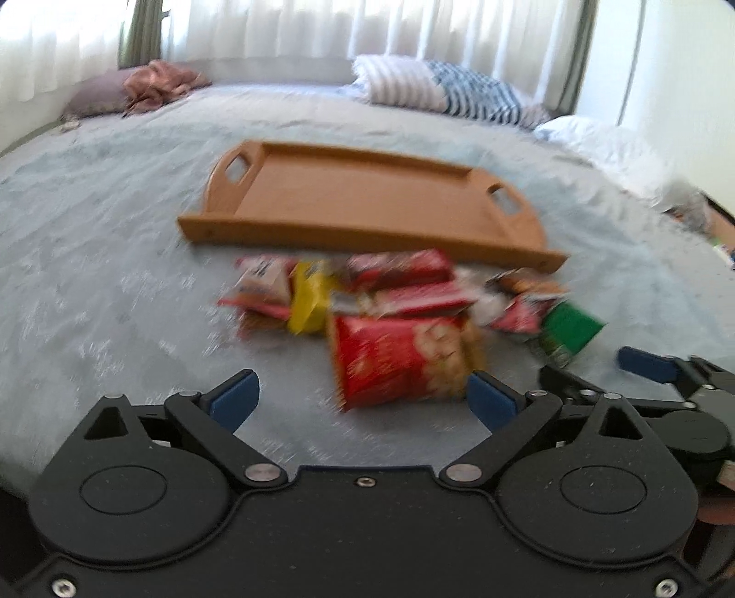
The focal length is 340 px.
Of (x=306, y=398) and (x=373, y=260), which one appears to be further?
(x=373, y=260)

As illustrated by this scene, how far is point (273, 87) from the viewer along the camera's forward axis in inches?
48.66

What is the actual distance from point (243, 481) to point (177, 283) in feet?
0.708

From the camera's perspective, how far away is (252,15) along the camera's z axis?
3.945 ft

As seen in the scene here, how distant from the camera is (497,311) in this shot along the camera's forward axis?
0.687 feet

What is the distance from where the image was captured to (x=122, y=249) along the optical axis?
251mm

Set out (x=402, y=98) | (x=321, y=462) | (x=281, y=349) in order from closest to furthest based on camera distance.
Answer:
(x=321, y=462) → (x=281, y=349) → (x=402, y=98)

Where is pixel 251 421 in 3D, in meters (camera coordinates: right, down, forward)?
(-0.058, 0.067, 0.158)

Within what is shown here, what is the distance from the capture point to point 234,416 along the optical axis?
114 mm

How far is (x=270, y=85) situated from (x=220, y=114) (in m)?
0.740

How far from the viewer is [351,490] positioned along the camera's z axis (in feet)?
0.185

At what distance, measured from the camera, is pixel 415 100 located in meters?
1.136

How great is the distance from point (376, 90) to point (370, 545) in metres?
1.293

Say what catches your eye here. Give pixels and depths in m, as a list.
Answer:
- yellow packet [310,299]: 0.209 m
- large red nut bag [399,359]: 0.168 m
- wooden tray [359,202]: 0.369 m

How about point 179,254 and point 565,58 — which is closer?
point 179,254

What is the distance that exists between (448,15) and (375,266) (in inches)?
70.20

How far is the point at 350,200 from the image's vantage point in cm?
36.8

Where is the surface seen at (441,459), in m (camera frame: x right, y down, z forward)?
(0.038, 0.086, 0.156)
